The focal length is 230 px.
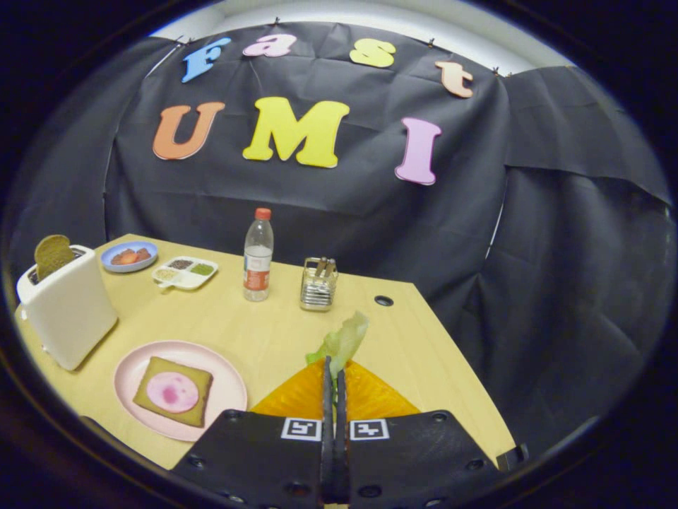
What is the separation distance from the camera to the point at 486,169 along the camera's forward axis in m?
0.74

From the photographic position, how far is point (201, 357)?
0.28m

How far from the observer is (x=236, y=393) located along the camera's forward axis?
233 millimetres

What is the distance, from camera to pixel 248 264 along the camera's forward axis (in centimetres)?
47.2

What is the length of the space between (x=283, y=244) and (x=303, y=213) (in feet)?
0.49

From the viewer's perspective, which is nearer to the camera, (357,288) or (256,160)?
(357,288)

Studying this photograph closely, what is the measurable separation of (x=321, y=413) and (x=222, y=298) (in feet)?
1.59

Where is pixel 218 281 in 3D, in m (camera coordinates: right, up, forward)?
(-0.322, -0.079, 0.544)

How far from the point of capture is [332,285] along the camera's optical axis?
518 millimetres

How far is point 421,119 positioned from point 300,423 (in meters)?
1.00

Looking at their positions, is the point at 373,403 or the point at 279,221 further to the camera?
the point at 279,221

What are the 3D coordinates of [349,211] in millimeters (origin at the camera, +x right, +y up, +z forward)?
(40, 183, 823)

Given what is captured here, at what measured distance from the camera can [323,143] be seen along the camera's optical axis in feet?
2.40

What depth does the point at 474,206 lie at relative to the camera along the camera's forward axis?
2.602ft

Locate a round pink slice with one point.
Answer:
[172,392]

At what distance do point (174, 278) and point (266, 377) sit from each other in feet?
1.26

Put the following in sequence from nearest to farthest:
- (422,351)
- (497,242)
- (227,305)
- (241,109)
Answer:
1. (422,351)
2. (227,305)
3. (241,109)
4. (497,242)

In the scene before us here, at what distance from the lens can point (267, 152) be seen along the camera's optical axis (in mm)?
723
